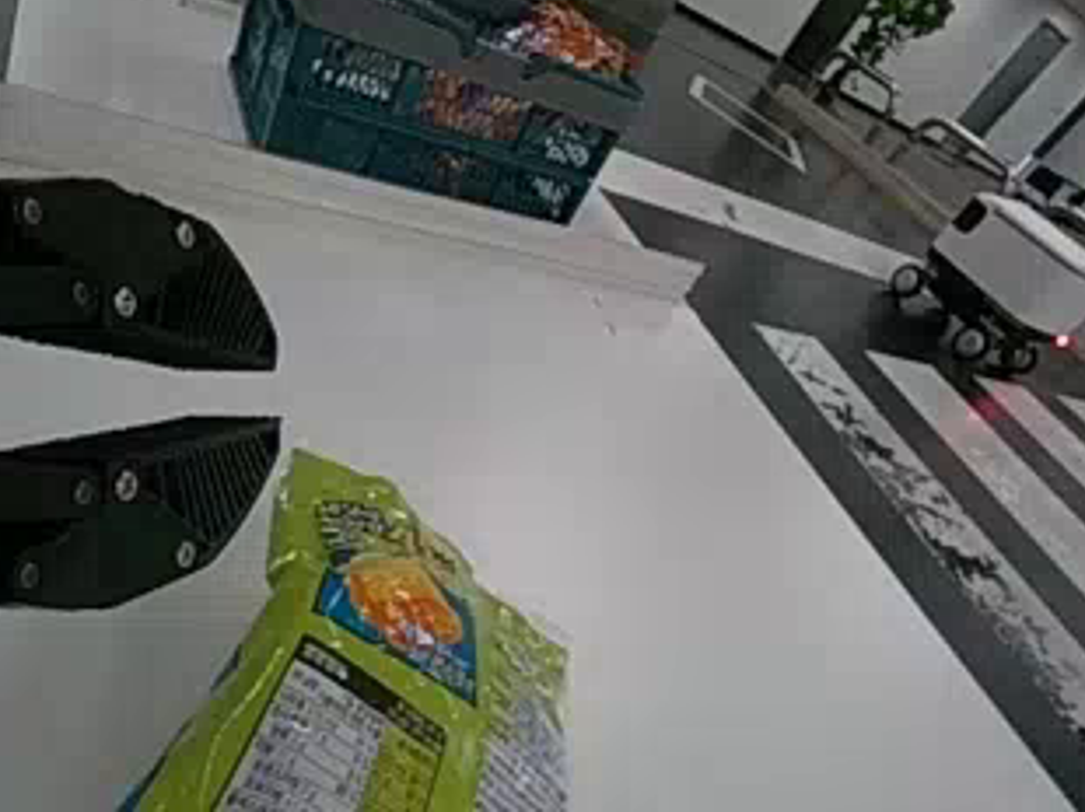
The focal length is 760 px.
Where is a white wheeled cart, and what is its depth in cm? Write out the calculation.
Pixel: (1016, 278)
Endpoints: (950, 228), (1062, 339)
Span in the image = √((1062 − 950)² + (339 − 228)²) = 158 px
Physical span ≈ 79.3 cm
Distance from the camera = focal length × physical span ÷ span in the image = 760 × 79.3 ÷ 158 = 381.4 cm
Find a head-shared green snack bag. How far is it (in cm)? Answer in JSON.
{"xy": [386, 705], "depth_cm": 23.6}
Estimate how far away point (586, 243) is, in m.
0.70
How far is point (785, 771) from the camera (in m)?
0.39
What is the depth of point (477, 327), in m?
0.57
